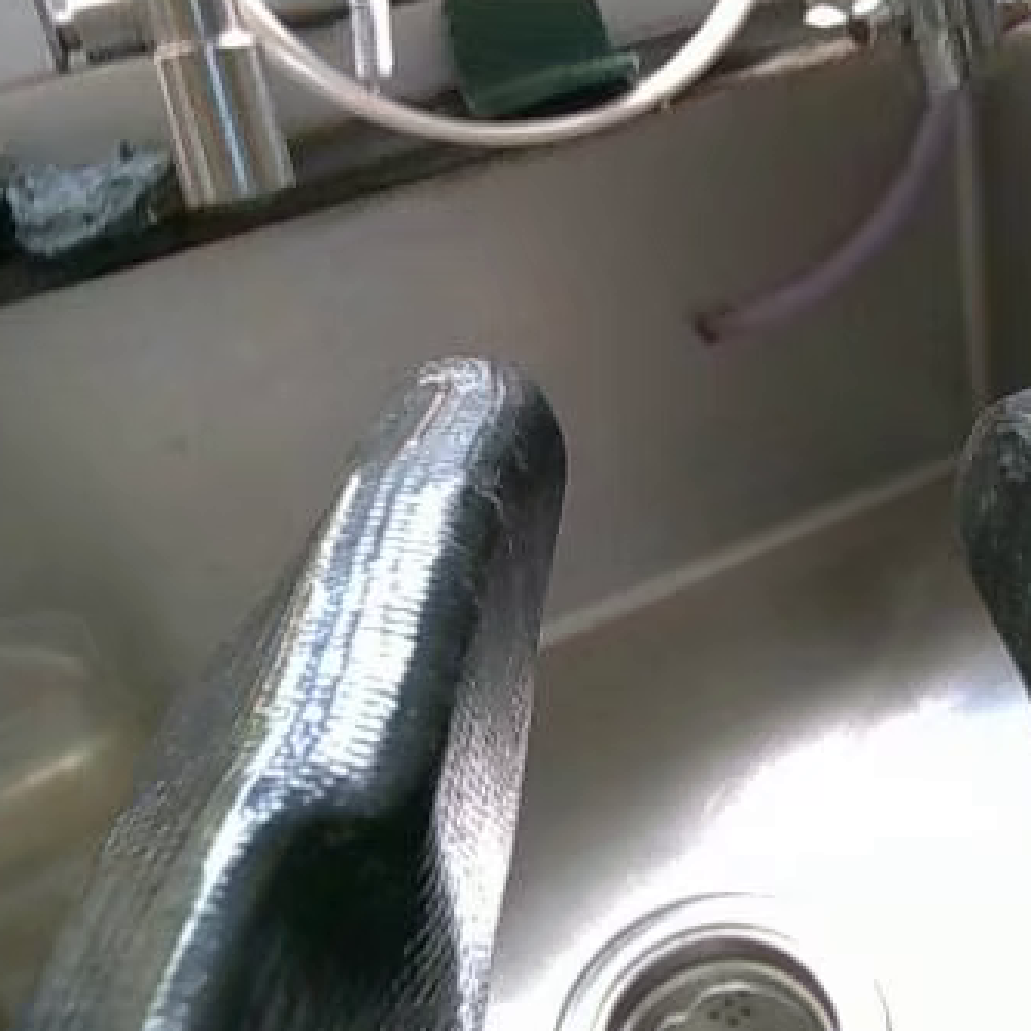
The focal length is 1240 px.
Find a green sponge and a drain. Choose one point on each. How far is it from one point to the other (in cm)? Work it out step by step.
Green sponge: at (535, 50), depth ~ 49.4 cm
Drain: at (714, 1001), depth ~ 41.4 cm
Offset across the image ~ 34.5 cm
Depth offset = 49.4 - 41.4 = 8.0 cm
Straight-line distance = sqrt(offset across the image**2 + depth offset**2) = sqrt(34.5**2 + 8.0**2) = 35.4 cm
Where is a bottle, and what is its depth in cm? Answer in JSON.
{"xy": [1, 754], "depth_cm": 39.0}
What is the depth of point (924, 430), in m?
0.61
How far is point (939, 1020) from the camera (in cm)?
39.7
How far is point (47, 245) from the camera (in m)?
0.40
